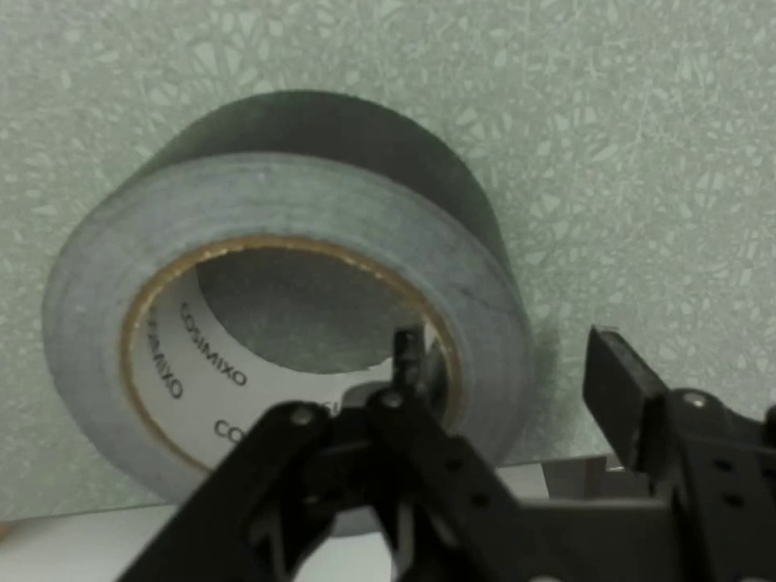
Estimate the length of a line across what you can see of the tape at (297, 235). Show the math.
Physical span: about 10.7 cm
Edges: (43, 320), (507, 262)
Span in pixels = sqrt((507 - 43)^2 + (320 - 262)^2) = 468 px
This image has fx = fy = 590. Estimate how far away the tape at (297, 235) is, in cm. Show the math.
Depth = focal length * physical span / span in pixels = 590 * 10.7 / 468 = 13.5 cm
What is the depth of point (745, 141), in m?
0.160
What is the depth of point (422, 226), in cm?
12.0
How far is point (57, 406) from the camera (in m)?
0.219
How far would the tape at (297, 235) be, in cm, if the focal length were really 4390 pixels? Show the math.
Depth = focal length * physical span / span in pixels = 4390 * 10.7 / 468 = 100.4 cm
